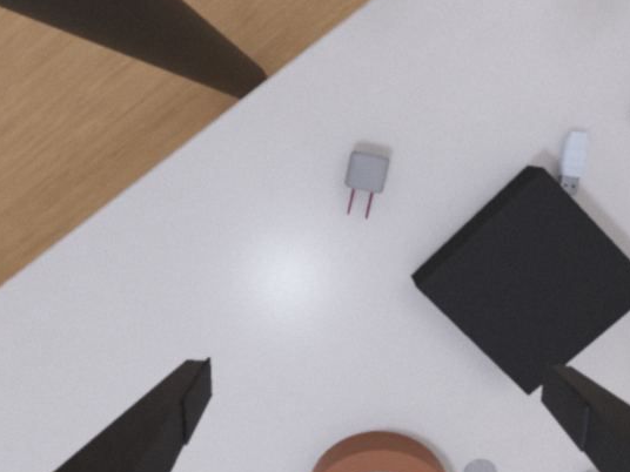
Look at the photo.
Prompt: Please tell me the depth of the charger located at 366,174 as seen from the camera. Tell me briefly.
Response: Approximately 31.6 centimeters.

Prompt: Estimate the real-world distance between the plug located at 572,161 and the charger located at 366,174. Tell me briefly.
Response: Around 13.8 centimeters, point to point.

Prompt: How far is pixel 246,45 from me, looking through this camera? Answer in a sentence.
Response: The camera is 115.1 centimeters from pixel 246,45.

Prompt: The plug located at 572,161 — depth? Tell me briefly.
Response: Maybe 31.5 centimeters.

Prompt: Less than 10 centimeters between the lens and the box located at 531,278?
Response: no

